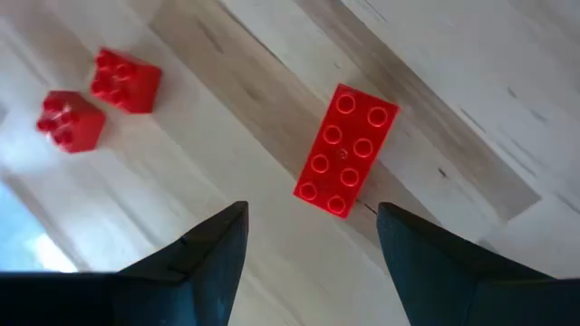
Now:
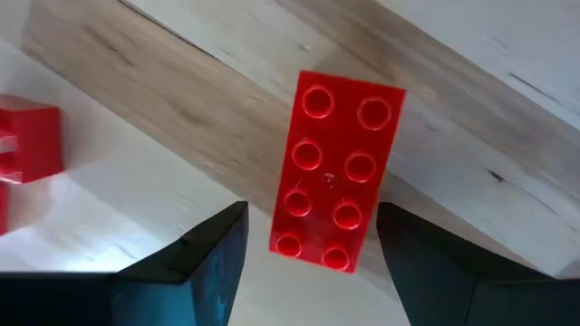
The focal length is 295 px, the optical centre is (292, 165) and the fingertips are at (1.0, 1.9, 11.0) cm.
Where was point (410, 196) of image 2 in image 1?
[387, 177]
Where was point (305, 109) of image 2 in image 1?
[337, 106]
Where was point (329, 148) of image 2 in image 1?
[346, 133]
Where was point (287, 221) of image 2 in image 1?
[310, 174]
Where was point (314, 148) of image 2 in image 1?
[337, 131]
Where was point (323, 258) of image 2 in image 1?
[328, 203]
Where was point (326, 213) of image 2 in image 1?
[336, 173]
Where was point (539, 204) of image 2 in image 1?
[466, 197]
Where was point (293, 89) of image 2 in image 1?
[326, 90]
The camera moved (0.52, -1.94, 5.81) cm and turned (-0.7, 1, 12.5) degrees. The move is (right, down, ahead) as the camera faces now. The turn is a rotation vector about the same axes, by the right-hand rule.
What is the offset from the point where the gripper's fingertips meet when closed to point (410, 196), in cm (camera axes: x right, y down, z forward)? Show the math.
Match in image 1: (387, 177)
Lens distortion: small
With the camera's turn undone = (387, 177) rotated by (0.7, -1, -12.5) degrees = (381, 153)
Parallax in y = 153 − 196 = -43 px
Pixels from centre = 153 − 165 = -12 px
Depth = (focal length × move down − pixels from centre × move ahead) ÷ parallax = (295 × (-1.94) − (-12) × 5.81) ÷ (-43) = (-572.3 − (-69.72)) ÷ (-43) = -502.58 ÷ (-43) = 11.7 cm
Right of the camera = (x − centre x) × depth ÷ focal length = (410 − 292) × 11.7 ÷ 295 = 4.7 cm
Down from the camera = (y − centre y) × depth ÷ focal length = (196 − 165) × 11.7 ÷ 295 = 1.2 cm
From the fingertips = (right, down, depth) − fingertips = (4.7, 1.2, 11.7) − (1.0, 1.9, 11.0) = (3.7, -0.7, 0.7) cm
Between the fingers? maybe
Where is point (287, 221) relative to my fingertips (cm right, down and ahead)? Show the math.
Match in image 1: (310, 174)
Lens distortion: small
With the camera's turn undone = (310, 174) rotated by (0.7, -1, -12.5) degrees = (306, 167)
Parallax in y = 167 − 221 = -54 px
Pixels from centre = 167 − 165 = 2 px
Depth = (focal length × move down − pixels from centre × move ahead) ÷ parallax = (295 × (-1.94) − 2 × 5.81) ÷ (-54) = (-572.3 − 11.62) ÷ (-54) = -583.92 ÷ (-54) = 10.8 cm
Right of the camera = (x − centre x) × depth ÷ focal length = (287 − 292) × 10.8 ÷ 295 = -0.2 cm
Down from the camera = (y − centre y) × depth ÷ focal length = (221 − 165) × 10.8 ÷ 295 = 2.1 cm
From the fingertips = (right, down, depth) − fingertips = (-0.2, 2.1, 10.8) − (1.0, 1.9, 11.0) = (-1.2, 0.2, -0.2) cm
Between the fingers? yes
